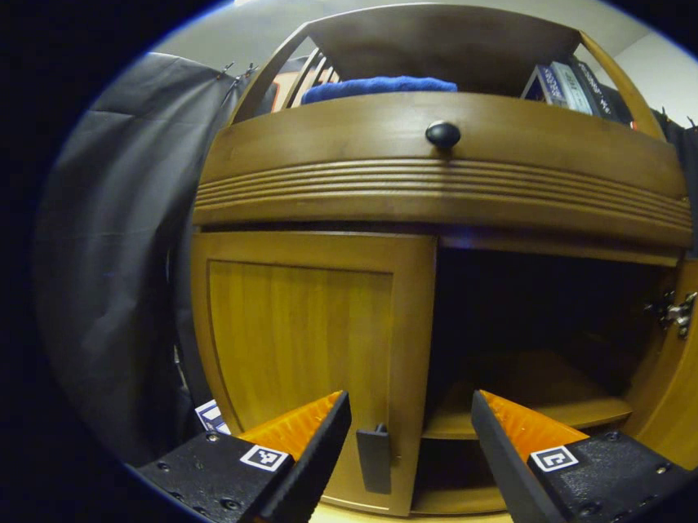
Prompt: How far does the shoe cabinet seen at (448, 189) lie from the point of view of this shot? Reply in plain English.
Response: It's roughly 16.7 centimetres from the lens.

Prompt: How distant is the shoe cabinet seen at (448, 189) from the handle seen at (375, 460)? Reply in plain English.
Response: About 27.0 centimetres.

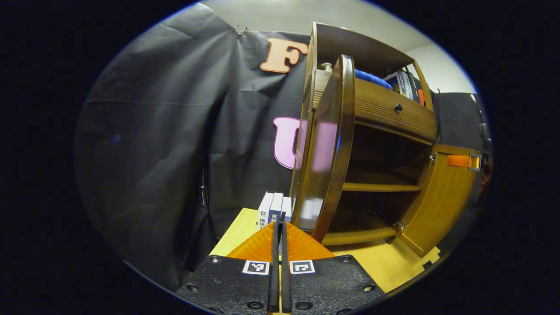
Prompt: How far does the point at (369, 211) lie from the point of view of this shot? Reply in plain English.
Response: It's roughly 68.2 centimetres from the lens.

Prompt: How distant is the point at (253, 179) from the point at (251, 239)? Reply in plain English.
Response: About 63.0 centimetres.

